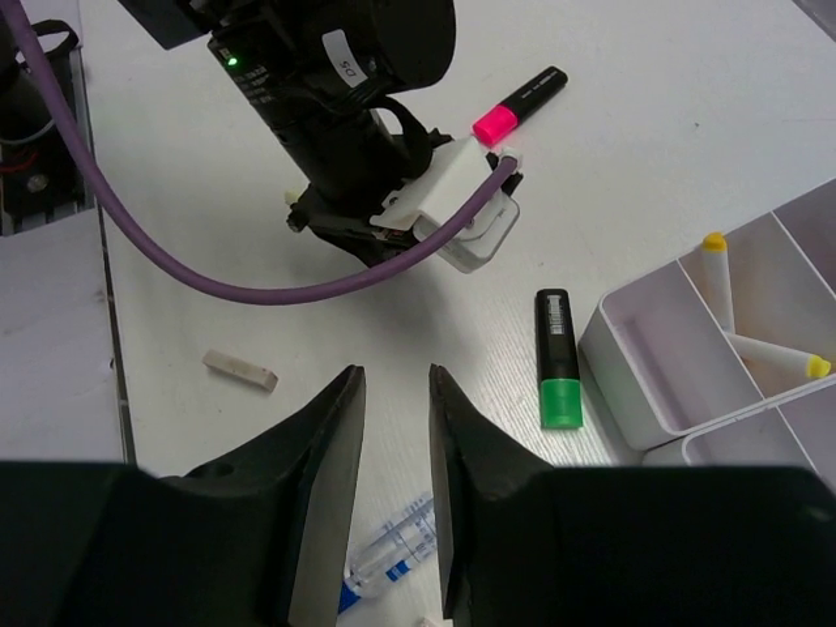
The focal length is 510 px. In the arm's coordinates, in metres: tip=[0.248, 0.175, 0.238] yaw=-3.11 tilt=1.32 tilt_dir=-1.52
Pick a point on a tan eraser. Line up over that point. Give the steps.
Tan eraser: pixel (242, 371)
Where the gripper would land: (430, 481)
Error right in the image ≈ -0.138 m
Error up in the image ≈ 0.074 m
Image right, in the arm's axes = (cos(yaw), sin(yaw)) = (cos(-3.11), sin(-3.11)) = (-1.000, -0.032)
Image up, in the arm's axes = (-sin(yaw), cos(yaw)) = (0.032, -1.000)
Move = error right × image right + error up × image up = -0.138 × (-1.000, -0.032) + 0.074 × (0.032, -1.000) = (0.140, -0.070) m
Target = tip + move = (0.248, 0.175) + (0.140, -0.070) = (0.388, 0.105) m
Length of the move = √(0.140² + (-0.070)²) = 0.157 m
Lined up already (within 0.02 m)? 0.157 ≥ 0.02, so no
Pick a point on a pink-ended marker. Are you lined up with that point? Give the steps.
Pink-ended marker: pixel (517, 107)
Where the gripper would land: (430, 481)
Error right in the image ≈ 0.079 m
Error up in the image ≈ 0.320 m
Image right, in the arm's axes = (cos(yaw), sin(yaw)) = (cos(-3.11), sin(-3.11)) = (-1.000, -0.032)
Image up, in the arm's axes = (-sin(yaw), cos(yaw)) = (0.032, -1.000)
Move = error right × image right + error up × image up = 0.079 × (-1.000, -0.032) + 0.320 × (0.032, -1.000) = (-0.069, -0.323) m
Target = tip + move = (0.248, 0.175) + (-0.069, -0.323) = (0.179, -0.148) m
Length of the move = √((-0.069)² + (-0.323)²) = 0.330 m
Lined up (within 0.02 m)? 0.330 ≥ 0.02, so no
